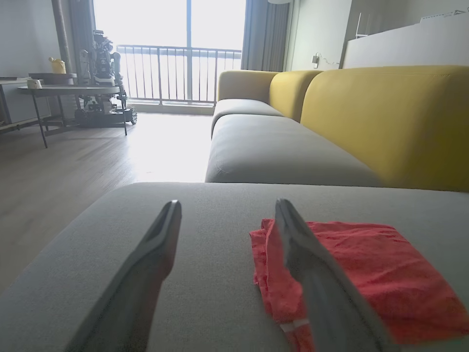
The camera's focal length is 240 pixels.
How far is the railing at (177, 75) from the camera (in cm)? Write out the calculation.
True size ≈ 81.3 cm
Endpoints: (177, 102), (179, 47)
Size in the image = sqrt((179 - 177)^2 + (102 - 47)^2) = 55 px
Distance from the camera = focal length * true size / size in the image = 240 * 81.3 / 55 = 354.8 cm
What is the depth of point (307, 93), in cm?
160.3
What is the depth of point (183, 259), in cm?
31.8
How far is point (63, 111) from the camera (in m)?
2.71
